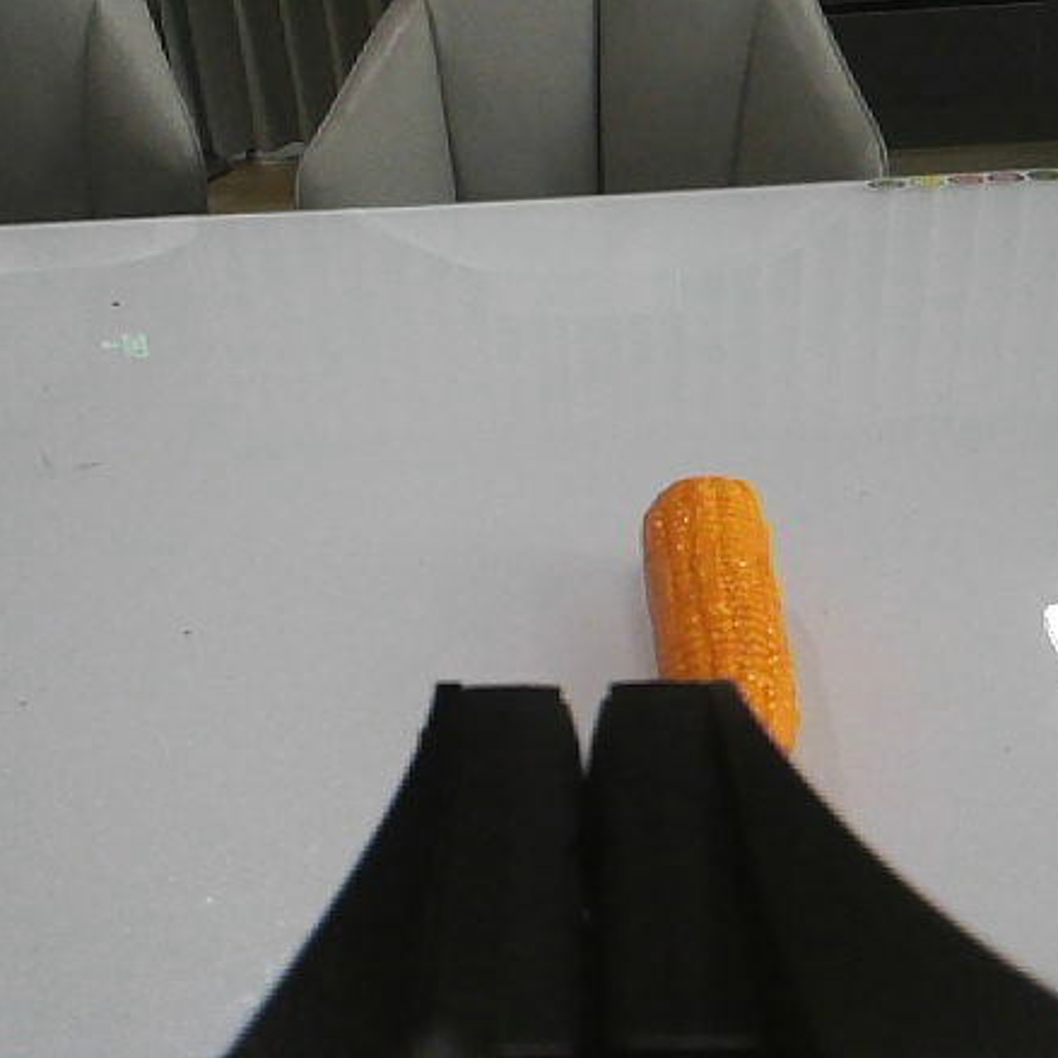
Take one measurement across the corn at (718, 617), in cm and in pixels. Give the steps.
Physical span ≈ 4.0 cm
Opposite edges: (654, 629), (780, 606)
Span in pixels = √((780 - 654)² + (629 - 606)²) = 128 px
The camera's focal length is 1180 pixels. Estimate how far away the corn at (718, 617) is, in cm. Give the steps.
Depth = focal length · physical span / span in pixels = 1180 · 4.0 / 128 = 36.9 cm
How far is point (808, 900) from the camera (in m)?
0.08
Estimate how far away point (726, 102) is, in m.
1.00
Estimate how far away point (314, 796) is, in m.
0.35
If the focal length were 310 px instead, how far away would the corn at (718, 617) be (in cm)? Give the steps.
Depth = focal length · physical span / span in pixels = 310 · 4.0 / 128 = 9.7 cm
